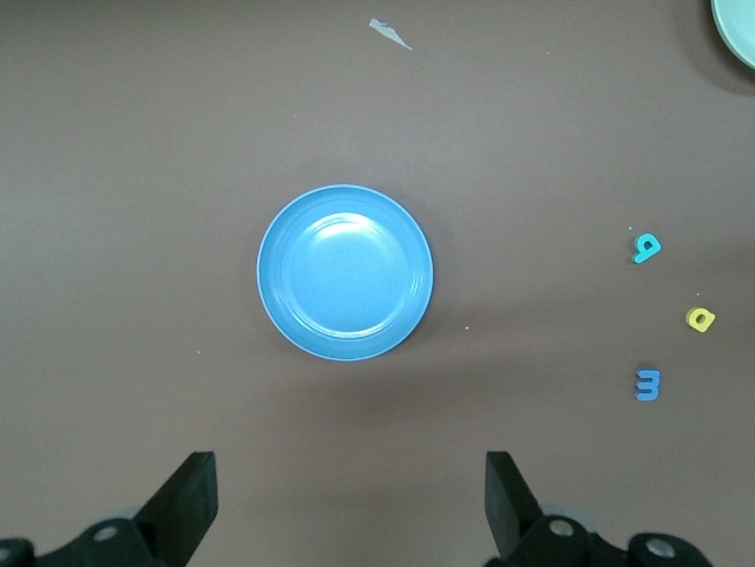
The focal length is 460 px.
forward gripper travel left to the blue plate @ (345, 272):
369 millimetres
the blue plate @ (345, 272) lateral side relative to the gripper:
left
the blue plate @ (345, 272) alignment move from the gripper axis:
32 millimetres left, 49 millimetres up
